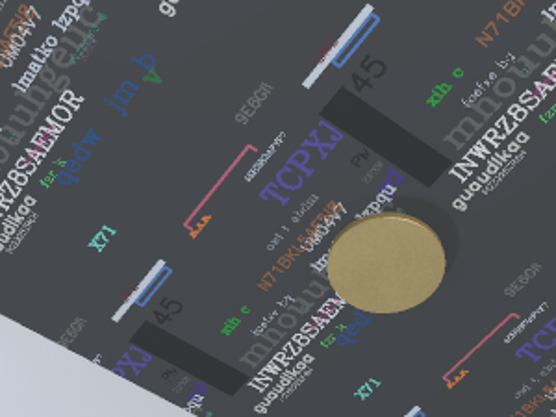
lens-to-book at (308, 89) distance:
156 millimetres
the coin at (386, 262) z distance from camera:
172 millimetres
distance the coin at (386, 262) to the book at (308, 89):
38 millimetres
depth at pixel (154, 25):
150 millimetres
farther from lens, pixel (310, 312) or pixel (125, 82):
pixel (310, 312)
pixel (78, 178) camera range:
167 millimetres
sensor-to-pixel (397, 32) distance:
149 millimetres
pixel (358, 232) camera depth:
169 millimetres
